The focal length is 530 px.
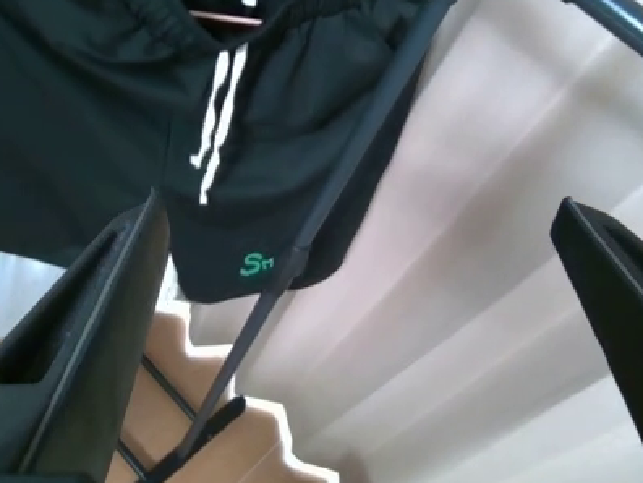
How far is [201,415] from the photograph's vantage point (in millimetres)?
977

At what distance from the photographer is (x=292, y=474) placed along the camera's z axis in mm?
1239

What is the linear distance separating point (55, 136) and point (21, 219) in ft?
0.42

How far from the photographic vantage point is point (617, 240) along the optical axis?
13.3 cm

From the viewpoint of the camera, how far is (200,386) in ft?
4.08

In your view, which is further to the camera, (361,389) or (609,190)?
(361,389)

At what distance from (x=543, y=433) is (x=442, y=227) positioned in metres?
0.34

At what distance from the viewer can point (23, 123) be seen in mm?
556

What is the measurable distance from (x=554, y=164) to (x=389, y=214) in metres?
0.26

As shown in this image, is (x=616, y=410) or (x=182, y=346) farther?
(x=182, y=346)

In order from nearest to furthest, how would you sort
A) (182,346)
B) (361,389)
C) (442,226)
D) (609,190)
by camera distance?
1. (609,190)
2. (442,226)
3. (361,389)
4. (182,346)

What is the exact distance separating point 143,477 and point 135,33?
95.1 cm

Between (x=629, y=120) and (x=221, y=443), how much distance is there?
1.06 meters

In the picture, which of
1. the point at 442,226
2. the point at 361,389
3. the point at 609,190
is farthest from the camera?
the point at 361,389

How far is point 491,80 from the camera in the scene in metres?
0.60

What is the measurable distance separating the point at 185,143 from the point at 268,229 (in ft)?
0.53

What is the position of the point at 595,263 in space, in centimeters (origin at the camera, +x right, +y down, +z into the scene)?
(7.0, 0.6, 13.2)

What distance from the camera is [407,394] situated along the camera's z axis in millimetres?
928

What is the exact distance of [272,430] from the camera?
1281 mm

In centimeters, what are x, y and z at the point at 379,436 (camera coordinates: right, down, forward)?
(11.8, 39.3, 104.8)

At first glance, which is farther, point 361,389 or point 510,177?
point 361,389

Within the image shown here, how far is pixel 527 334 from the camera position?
71.2cm

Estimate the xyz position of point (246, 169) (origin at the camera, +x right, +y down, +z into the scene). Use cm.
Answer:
(-8.5, -8.3, 60.8)
